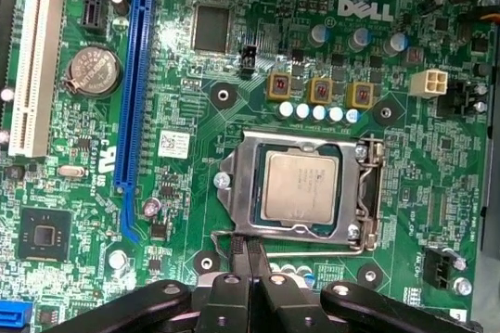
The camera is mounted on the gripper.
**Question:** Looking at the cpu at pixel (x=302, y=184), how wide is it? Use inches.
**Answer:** Around 1.2 inches across.

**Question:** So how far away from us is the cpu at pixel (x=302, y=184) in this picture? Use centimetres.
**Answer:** I'd estimate 16.1 centimetres.

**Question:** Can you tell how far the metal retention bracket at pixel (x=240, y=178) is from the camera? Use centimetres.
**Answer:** Somewhere near 16.2 centimetres.

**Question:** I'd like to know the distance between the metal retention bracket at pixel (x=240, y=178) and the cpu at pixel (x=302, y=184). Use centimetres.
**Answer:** My estimate is 2.7 centimetres.

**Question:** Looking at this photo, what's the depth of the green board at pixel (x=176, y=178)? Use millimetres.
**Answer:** Roughly 164 millimetres from the viewpoint.

